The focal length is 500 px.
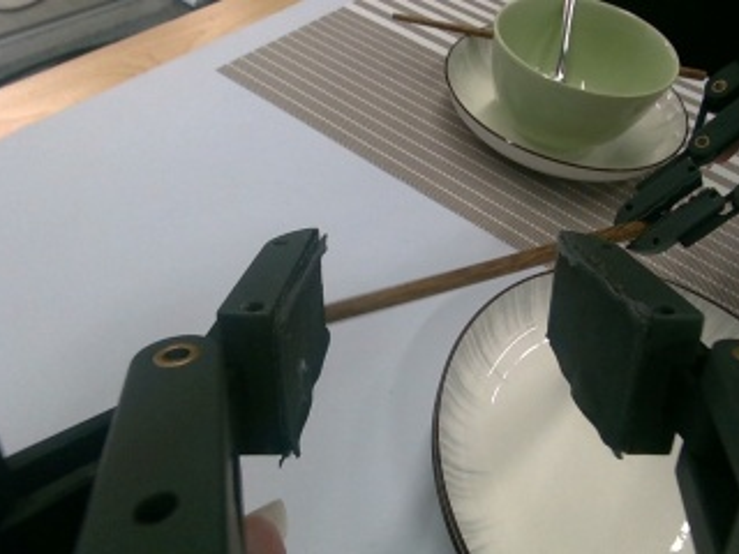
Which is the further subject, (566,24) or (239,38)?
(239,38)

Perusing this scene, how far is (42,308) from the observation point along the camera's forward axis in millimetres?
258

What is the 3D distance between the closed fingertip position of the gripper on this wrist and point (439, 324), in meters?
0.16

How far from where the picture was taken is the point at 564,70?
37.0cm

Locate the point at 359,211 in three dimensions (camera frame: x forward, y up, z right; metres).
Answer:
(0.311, 0.041, -0.006)

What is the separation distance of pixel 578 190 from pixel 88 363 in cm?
30.6

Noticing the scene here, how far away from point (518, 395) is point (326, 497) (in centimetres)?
9.6

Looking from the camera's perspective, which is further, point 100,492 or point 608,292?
point 608,292

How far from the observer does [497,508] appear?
197mm

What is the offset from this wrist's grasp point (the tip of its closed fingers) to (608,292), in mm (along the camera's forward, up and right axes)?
(-27, -1, 23)

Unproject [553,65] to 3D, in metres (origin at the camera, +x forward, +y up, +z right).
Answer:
(0.373, 0.162, 0.141)

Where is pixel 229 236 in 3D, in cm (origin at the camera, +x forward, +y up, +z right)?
(29.2, 2.3, -7.9)

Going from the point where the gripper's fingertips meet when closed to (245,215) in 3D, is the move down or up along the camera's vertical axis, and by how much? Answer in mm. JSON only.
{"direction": "up", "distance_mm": 38}

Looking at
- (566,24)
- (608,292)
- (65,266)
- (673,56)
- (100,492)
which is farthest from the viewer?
(566,24)

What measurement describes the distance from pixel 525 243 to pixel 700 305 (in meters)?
0.10

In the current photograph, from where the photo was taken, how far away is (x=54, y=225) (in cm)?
29.0

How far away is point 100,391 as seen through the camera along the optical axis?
23.5 cm

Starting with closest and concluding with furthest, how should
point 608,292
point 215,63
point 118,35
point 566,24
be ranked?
1. point 608,292
2. point 566,24
3. point 215,63
4. point 118,35

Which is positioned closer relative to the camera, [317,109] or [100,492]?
[100,492]

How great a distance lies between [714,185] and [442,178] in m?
0.20

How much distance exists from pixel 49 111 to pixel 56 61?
4.423 ft

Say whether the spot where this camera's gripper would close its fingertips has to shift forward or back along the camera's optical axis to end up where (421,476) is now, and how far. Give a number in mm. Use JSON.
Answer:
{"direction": "forward", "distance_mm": 108}

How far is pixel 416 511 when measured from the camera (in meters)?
0.21

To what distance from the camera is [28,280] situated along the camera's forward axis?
10.53 inches

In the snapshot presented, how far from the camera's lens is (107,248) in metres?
0.28

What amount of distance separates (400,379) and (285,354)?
0.17m

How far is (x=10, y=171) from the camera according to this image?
312 millimetres
